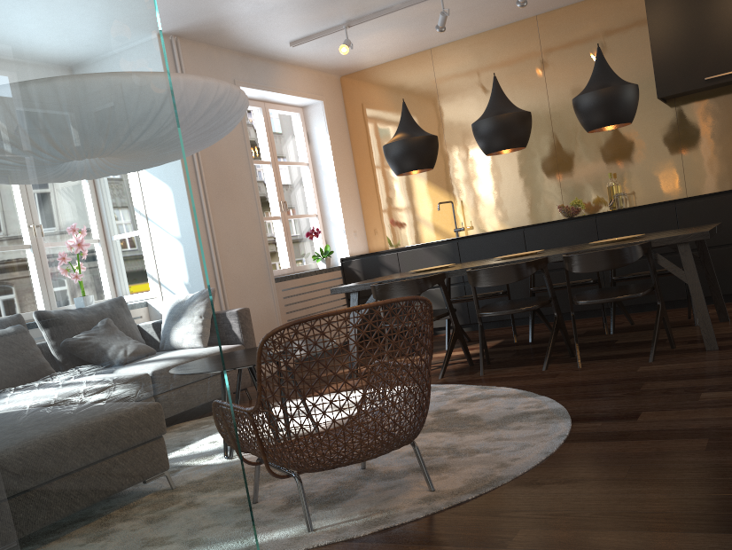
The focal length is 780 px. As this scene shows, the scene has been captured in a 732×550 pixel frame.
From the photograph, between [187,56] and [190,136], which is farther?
[187,56]

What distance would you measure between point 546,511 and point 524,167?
5.73 meters

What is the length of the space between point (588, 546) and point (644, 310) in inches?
196

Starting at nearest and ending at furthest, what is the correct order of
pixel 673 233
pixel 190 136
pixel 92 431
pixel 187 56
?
1. pixel 92 431
2. pixel 190 136
3. pixel 673 233
4. pixel 187 56

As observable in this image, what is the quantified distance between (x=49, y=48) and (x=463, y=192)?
646 cm

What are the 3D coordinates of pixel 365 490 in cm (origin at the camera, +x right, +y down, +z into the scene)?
(0, 80, 288)

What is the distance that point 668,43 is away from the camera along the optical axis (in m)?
6.64

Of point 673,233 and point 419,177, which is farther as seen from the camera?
point 419,177

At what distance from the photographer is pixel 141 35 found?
5.61 ft

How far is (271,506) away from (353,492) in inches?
12.1

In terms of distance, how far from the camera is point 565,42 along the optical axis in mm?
7476

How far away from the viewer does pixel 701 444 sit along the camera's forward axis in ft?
9.23

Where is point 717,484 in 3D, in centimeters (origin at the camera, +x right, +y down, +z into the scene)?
(107, 64, 239)

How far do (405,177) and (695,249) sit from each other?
3.02m

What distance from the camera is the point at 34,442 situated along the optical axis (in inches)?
79.6

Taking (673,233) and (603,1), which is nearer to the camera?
(673,233)

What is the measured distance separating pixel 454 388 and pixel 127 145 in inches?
127

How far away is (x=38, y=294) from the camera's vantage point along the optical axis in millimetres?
1949

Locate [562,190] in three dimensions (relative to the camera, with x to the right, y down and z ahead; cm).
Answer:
(186, -79, 761)

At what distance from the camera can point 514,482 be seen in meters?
2.72

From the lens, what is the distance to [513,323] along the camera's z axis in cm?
622

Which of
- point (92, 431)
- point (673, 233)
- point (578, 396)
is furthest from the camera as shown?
point (673, 233)

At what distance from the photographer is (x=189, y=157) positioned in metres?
6.17
